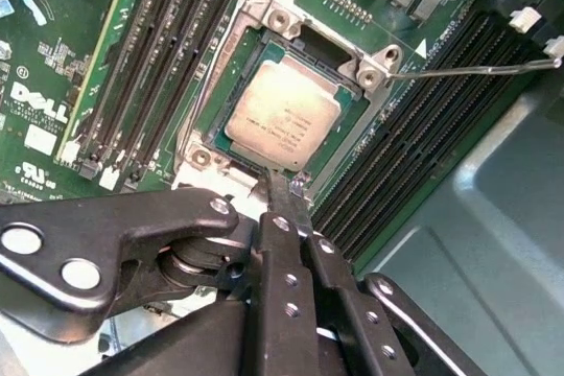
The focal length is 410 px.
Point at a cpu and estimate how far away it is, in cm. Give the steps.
Position in the image: (280, 120)
Opposite edges: (243, 92), (322, 141)
Span in pixels = sqrt((322 - 243)^2 + (141 - 92)^2) = 93 px
Physical span: about 4.3 cm
Distance = focal length * physical span / span in pixels = 410 * 4.3 / 93 = 19.0 cm
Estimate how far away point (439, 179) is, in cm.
21.2
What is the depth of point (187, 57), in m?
0.178
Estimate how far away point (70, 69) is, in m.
0.182
